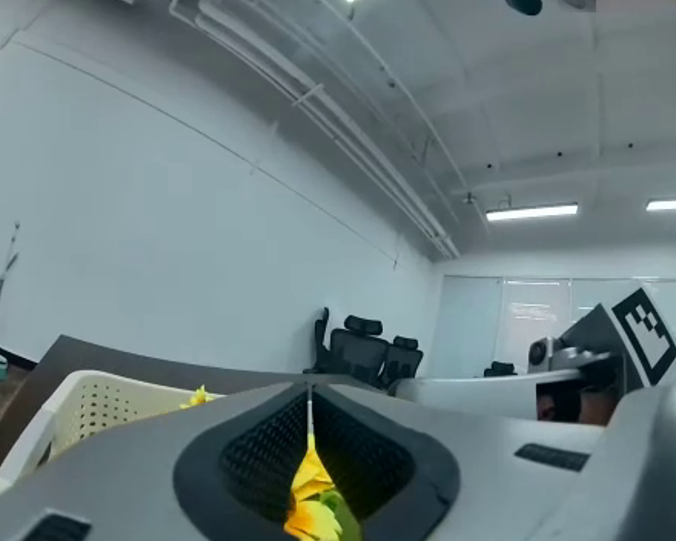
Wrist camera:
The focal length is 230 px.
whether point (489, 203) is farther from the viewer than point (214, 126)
yes
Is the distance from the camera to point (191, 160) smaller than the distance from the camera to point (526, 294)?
yes
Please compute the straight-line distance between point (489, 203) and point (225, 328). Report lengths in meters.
about 4.28 m
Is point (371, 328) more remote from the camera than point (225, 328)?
yes
